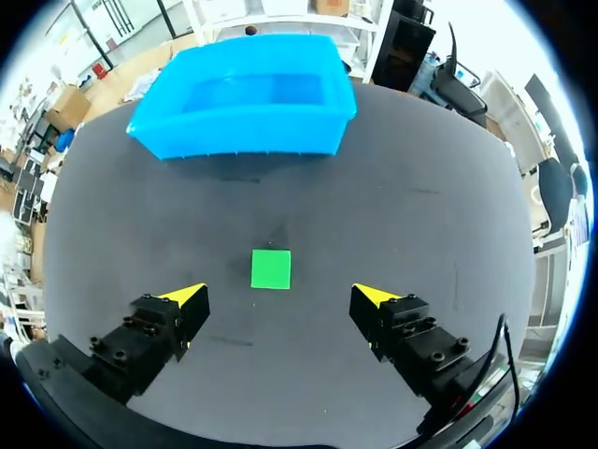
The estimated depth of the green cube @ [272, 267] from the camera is 14.3 cm.
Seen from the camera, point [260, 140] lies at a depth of 17.9 cm.
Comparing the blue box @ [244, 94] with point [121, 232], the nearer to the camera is point [121, 232].
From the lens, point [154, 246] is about 17.5 cm away.
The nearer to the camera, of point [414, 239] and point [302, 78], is point [414, 239].
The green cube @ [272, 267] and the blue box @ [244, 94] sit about 22.6 cm from each other.
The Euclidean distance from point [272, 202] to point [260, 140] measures 6.1 cm.
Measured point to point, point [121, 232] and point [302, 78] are 31.6 cm apart.
